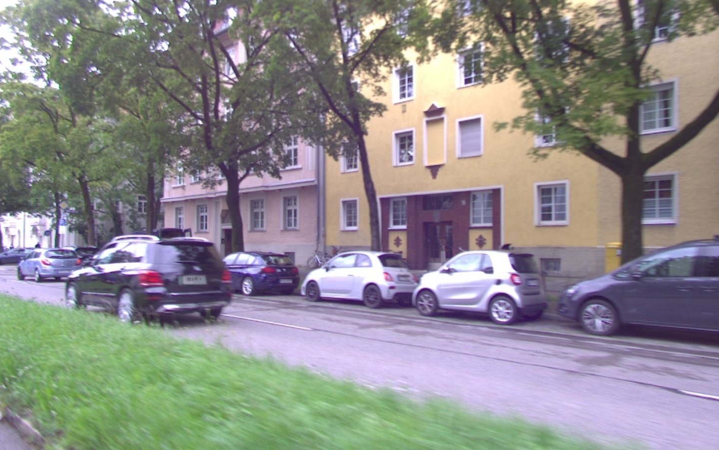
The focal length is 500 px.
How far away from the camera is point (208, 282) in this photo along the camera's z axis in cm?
808

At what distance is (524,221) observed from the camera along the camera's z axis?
781 inches

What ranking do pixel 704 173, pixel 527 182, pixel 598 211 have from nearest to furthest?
pixel 704 173
pixel 598 211
pixel 527 182

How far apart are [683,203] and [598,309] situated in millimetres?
9948

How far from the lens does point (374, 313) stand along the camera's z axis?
468 inches

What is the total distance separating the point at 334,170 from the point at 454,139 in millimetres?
7781

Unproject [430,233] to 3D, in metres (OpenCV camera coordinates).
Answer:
(3.46, 0.42, 23.90)

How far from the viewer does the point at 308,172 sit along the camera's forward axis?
94.7 ft

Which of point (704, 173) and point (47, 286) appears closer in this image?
point (704, 173)

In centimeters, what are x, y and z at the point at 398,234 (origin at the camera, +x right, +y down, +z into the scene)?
(194, 44, 2448)

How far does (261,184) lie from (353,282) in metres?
19.2

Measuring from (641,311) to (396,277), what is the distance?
19.5ft

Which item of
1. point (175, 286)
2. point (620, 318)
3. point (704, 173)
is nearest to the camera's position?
point (175, 286)

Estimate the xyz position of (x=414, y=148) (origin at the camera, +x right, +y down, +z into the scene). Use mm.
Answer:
(2656, -3570, 23773)

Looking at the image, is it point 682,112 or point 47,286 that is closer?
point 682,112

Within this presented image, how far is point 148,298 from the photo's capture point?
833 cm

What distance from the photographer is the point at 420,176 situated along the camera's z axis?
925 inches

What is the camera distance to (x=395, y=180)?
24515 millimetres

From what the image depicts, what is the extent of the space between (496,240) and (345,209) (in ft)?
30.5

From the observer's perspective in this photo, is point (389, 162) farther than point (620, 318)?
Yes

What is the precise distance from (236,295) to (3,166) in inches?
1440

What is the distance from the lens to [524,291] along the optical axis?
999 cm

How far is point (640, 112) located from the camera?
10923 mm
